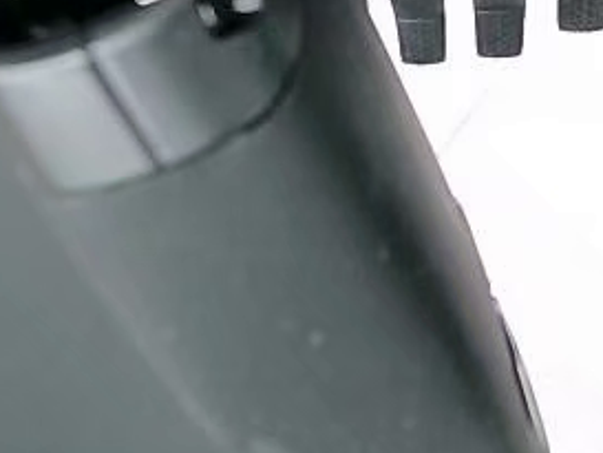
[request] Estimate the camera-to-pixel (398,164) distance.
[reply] From the lens, pixel (398,164) is about 67 millimetres away.
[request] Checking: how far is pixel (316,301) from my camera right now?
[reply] Relative to the camera, pixel (316,301) sits at a depth of 66 millimetres.
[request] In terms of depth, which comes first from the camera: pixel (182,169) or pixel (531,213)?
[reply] When pixel (182,169) and pixel (531,213) are compared by distance to the camera, the closer is pixel (182,169).
